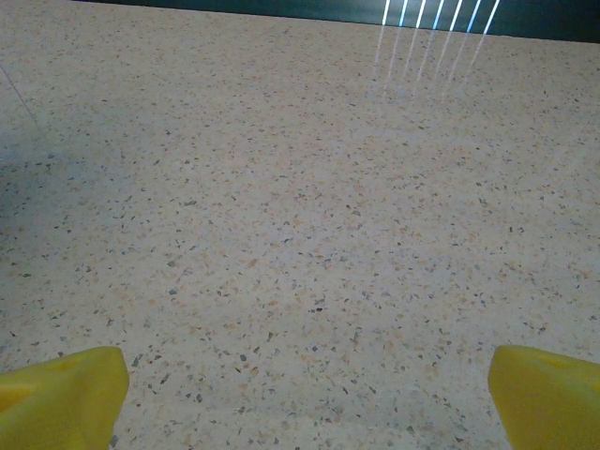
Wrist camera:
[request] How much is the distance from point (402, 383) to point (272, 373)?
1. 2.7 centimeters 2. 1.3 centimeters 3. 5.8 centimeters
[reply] 3.
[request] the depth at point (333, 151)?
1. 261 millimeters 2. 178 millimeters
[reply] 1.
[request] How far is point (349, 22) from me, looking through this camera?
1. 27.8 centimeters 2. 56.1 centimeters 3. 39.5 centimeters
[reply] 3.
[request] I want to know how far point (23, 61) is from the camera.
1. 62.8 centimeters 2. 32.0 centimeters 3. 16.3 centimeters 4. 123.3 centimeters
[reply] 2.
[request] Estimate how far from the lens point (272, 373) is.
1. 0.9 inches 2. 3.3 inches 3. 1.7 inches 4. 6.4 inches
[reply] 4.
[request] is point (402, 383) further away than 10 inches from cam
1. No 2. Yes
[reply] 1.
